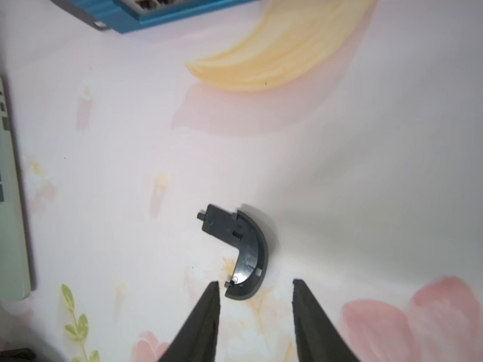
Operator: Does the curved black mouse cover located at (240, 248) appear on the left or right relative to the tool tip?
A: right
B: left
Robot: B
Operator: Along the approach axis only, how far from the fingertips to the curved black mouse cover?
A: 2.0 cm
B: 4.1 cm
C: 8.4 cm
Robot: B
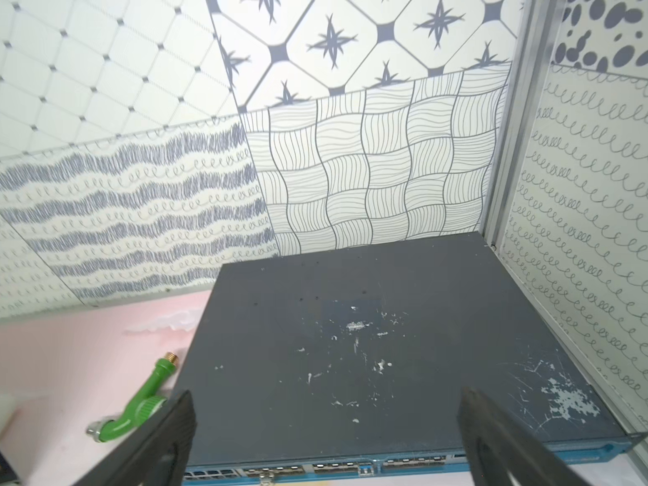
Operator: Does the network switch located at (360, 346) appear on the left or right relative to the tool tip?
A: left
B: right
Robot: B
Operator: Along the approach axis only, how far from the fingertips to the network switch?
A: 9.0 cm
B: 13.1 cm
C: 19.2 cm
Robot: C
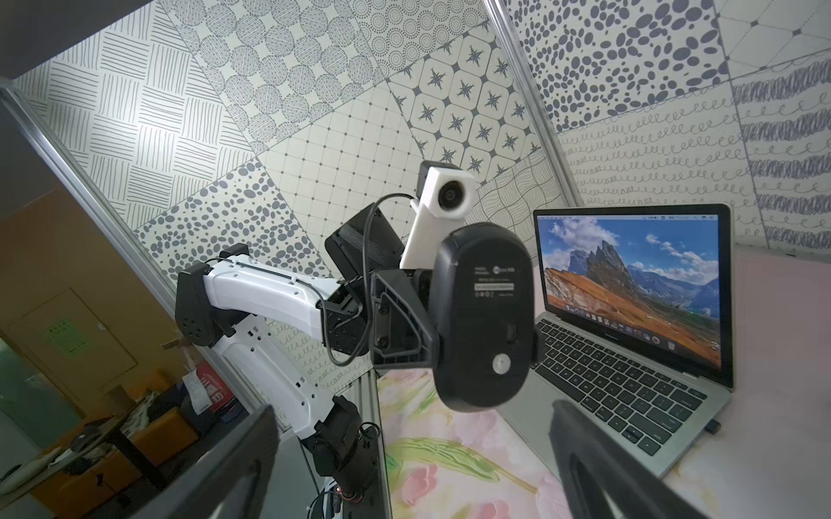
Operator: Does the wireless mouse receiver located at (711, 427) appear on the left or right relative to the tool tip?
A: left
B: right
Robot: B
Operator: Along the approach axis only, how far from the fingertips to the wireless mouse receiver located at (711, 427)?
A: 35.0 cm
B: 54.1 cm
C: 22.6 cm
D: 14.7 cm
Robot: D
